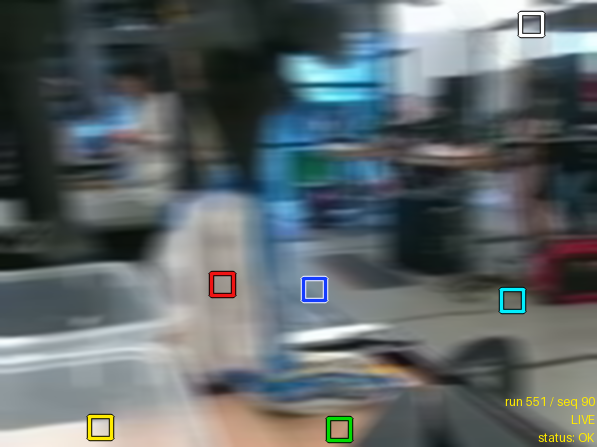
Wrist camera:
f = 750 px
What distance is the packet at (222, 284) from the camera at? Its depth is about 1.6 feet.
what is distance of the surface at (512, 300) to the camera Maybe 14.8 feet.
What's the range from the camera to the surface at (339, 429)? It's 2.1 feet away.
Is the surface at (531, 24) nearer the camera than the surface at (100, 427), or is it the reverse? The surface at (100, 427), it seems.
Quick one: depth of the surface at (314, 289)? It's roughly 16.6 feet from the lens.
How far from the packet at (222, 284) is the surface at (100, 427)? That's roughly 0.4 feet.
